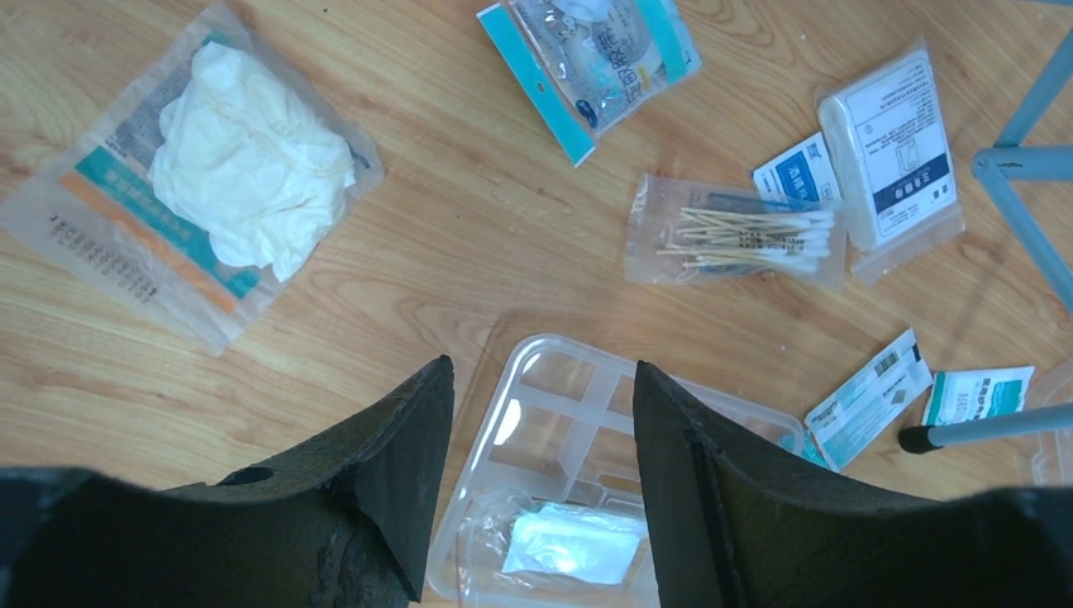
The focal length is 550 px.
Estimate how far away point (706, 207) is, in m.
0.31
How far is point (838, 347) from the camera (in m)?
0.37
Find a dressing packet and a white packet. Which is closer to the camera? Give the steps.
Dressing packet: at (613, 47), depth ≈ 26.2 cm
White packet: at (881, 114), depth ≈ 30.6 cm
Compare the depths: 26.2 < 30.6
Closer to the camera: dressing packet
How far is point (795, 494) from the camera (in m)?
0.07
